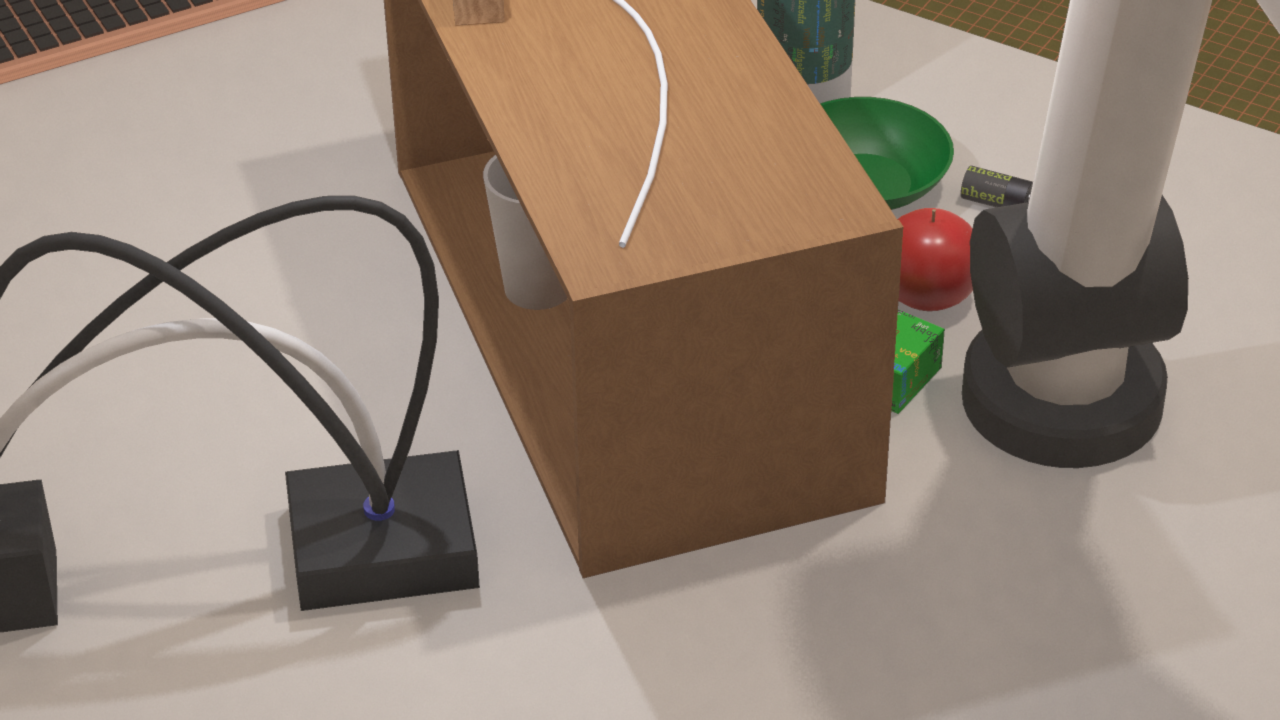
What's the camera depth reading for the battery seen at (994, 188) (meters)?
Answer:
Approx. 2.08 m
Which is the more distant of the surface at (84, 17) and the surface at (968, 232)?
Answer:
The surface at (84, 17)
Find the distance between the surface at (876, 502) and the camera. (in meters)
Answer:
Approx. 1.85 m
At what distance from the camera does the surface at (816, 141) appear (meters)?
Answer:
Approx. 1.77 m
